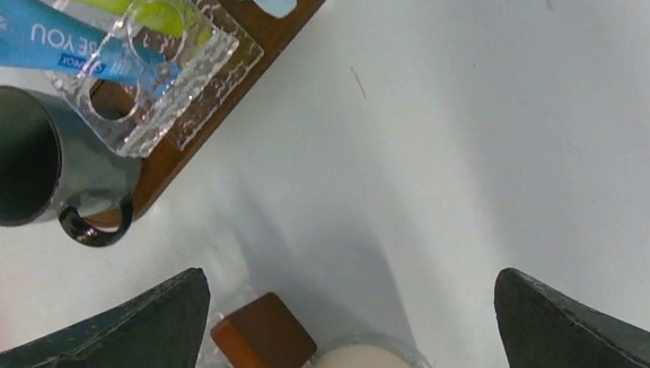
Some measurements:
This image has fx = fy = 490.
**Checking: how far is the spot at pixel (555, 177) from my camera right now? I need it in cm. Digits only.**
32

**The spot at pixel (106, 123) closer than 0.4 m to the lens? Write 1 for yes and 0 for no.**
1

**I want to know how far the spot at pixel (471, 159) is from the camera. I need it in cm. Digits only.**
34

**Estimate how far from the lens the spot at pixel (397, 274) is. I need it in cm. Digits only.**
36

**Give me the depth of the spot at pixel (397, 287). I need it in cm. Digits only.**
36

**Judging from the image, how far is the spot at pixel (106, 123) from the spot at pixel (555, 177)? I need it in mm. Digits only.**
292

